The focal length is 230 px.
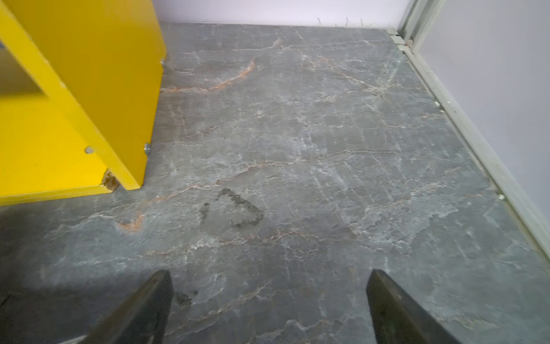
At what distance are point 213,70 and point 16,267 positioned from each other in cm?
23.8

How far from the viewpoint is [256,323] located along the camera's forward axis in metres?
0.15

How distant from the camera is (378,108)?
0.26m

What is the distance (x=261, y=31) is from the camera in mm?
339

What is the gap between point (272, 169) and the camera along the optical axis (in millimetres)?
210

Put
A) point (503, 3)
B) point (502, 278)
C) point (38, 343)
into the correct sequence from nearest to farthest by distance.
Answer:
point (38, 343), point (502, 278), point (503, 3)

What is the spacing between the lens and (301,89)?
0.887ft

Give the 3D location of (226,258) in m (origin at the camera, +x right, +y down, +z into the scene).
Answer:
(-0.034, 0.057, 0.168)

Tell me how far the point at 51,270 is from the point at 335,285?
7.52 inches

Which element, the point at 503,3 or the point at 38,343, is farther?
the point at 503,3

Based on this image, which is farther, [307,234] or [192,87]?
[192,87]

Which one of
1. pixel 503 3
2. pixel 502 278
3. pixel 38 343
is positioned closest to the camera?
pixel 38 343

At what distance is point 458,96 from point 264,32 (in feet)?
0.94

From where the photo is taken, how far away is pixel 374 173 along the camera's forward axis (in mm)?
216

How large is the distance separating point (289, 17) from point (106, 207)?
0.37 meters

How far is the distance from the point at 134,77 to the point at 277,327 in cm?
21.0

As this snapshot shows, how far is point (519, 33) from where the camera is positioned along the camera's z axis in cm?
24.6

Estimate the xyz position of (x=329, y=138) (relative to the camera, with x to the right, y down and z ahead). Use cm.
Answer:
(5.5, -3.2, 23.4)

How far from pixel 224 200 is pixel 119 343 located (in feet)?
0.41

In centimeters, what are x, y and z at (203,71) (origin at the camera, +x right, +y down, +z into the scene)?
(-8.9, -11.8, 27.7)

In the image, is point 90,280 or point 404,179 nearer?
point 90,280

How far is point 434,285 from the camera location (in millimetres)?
171

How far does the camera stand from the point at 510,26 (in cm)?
25.4
